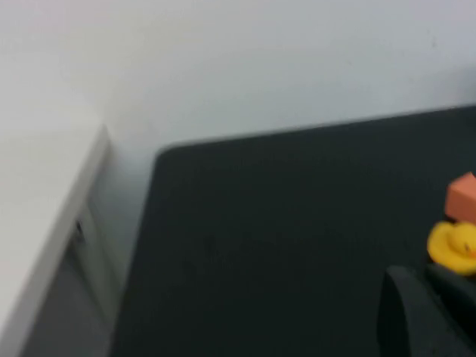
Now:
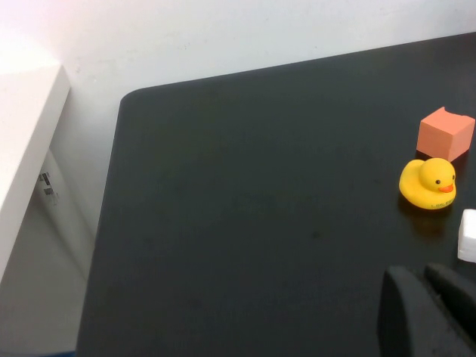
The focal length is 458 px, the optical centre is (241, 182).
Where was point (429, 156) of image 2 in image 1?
[457, 221]
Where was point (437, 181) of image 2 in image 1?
[467, 247]
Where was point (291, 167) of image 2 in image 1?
[318, 226]
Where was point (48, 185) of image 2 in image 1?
[81, 234]
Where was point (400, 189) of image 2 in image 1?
[429, 252]
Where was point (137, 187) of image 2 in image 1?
[167, 240]
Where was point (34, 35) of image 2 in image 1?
[79, 94]
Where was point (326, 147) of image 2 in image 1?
[354, 207]
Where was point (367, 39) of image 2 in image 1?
[394, 103]
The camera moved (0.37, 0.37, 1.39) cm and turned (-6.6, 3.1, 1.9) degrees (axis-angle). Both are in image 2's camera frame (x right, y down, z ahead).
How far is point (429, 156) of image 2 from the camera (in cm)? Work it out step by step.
In image 1: (457, 221)
Lens distortion: small
Corrected for the turn = (457, 221) rotated by (6.6, -3.1, -1.9) degrees = (427, 161)
Shift in y = 161 - 156 = 5 px, too small to triangulate
Depth: about 48.4 cm
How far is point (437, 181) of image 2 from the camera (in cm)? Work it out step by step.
In image 1: (467, 247)
Lens distortion: small
Corrected for the turn = (467, 247) rotated by (6.6, -3.1, -1.9) degrees = (436, 186)
Shift in y = 186 - 181 = 5 px, too small to triangulate
Depth: about 41.0 cm
